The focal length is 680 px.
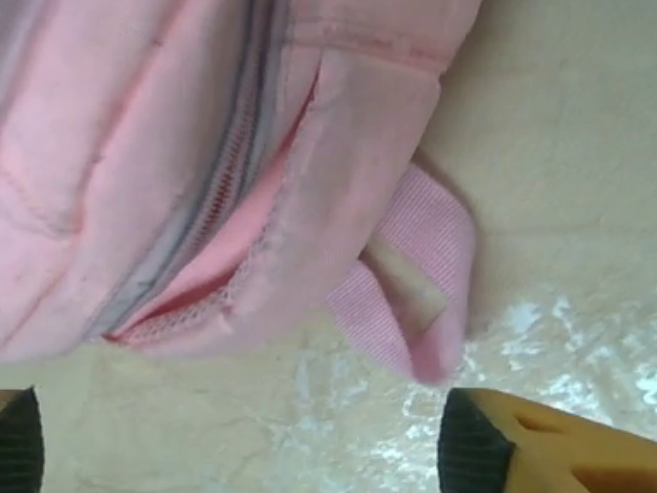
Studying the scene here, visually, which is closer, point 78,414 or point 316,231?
point 316,231

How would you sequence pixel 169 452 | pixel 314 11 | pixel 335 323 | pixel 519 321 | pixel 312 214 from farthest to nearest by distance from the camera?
1. pixel 169 452
2. pixel 335 323
3. pixel 519 321
4. pixel 312 214
5. pixel 314 11

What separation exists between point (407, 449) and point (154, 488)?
13.6 centimetres

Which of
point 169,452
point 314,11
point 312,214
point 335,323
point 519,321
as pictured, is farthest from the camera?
point 169,452

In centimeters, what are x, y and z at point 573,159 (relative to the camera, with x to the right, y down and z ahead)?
(6.7, -2.5, 19.6)

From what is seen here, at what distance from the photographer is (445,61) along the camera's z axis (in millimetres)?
184

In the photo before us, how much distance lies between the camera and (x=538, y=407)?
90mm

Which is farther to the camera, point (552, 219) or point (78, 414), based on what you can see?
point (78, 414)

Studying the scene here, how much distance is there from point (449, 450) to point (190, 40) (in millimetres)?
99

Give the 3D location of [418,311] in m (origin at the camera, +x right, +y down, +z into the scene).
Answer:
(0.028, 0.020, 0.228)

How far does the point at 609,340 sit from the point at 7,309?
0.566 ft

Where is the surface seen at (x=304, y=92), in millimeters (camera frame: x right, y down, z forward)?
(-6, -37, 160)

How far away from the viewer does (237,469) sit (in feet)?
0.931

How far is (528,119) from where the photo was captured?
0.201 metres

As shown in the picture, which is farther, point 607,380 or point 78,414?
point 78,414

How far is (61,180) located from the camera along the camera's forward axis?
0.163m

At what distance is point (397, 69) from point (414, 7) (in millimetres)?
16

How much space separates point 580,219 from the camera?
7.79 inches

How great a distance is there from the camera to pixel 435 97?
186 mm

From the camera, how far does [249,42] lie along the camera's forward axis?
151mm

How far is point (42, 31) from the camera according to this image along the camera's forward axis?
150 millimetres

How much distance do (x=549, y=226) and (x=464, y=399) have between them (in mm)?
123

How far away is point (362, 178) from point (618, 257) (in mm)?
72
